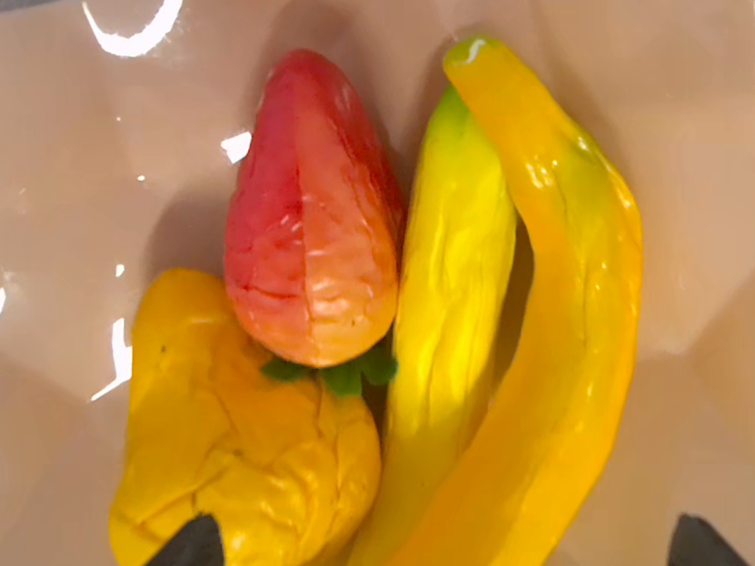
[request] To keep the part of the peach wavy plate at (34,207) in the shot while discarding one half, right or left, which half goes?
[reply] Right.
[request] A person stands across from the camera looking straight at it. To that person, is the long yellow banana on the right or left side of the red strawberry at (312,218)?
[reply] Left.
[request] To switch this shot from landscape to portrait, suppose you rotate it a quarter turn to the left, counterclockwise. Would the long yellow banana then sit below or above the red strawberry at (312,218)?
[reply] Above.
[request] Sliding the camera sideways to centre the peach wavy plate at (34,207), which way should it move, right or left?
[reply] Left.
